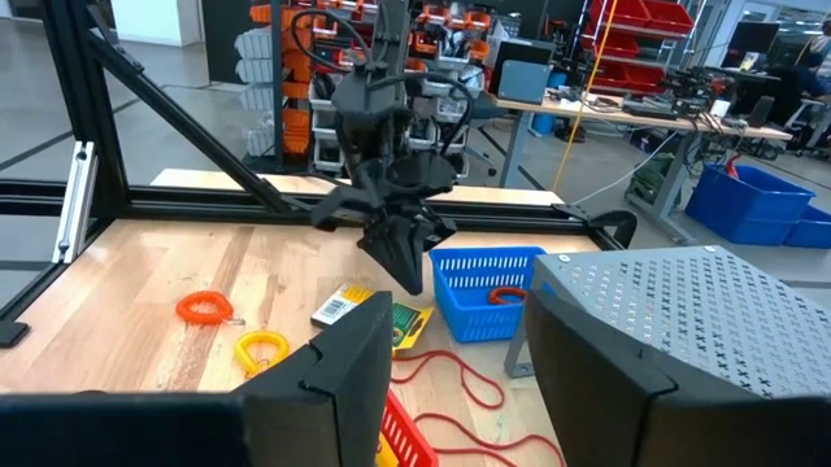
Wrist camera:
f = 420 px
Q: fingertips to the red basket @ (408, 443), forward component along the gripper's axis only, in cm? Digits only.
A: 11.8
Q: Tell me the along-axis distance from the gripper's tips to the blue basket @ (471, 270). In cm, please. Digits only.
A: 37.5
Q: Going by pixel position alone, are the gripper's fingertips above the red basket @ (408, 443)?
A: Yes
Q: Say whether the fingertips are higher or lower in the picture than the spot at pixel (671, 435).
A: Higher
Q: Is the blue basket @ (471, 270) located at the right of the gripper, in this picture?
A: Yes
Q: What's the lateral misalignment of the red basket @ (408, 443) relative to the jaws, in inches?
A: left: 0.7
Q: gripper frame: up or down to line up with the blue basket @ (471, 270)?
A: down
